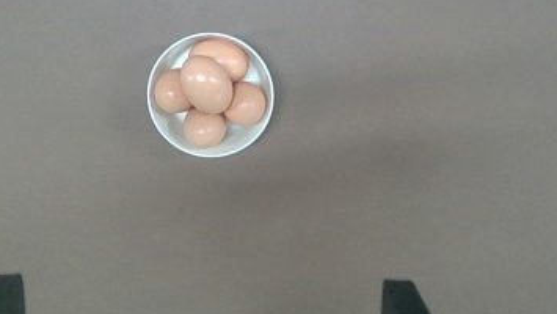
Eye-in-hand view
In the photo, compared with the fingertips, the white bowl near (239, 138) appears higher.
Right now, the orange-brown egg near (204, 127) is 40.5 cm from the gripper tips.
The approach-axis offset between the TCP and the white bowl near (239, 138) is 41.6 cm.
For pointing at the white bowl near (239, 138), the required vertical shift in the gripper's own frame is down.
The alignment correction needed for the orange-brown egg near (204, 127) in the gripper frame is 2.6 cm to the left and 4.0 cm down.
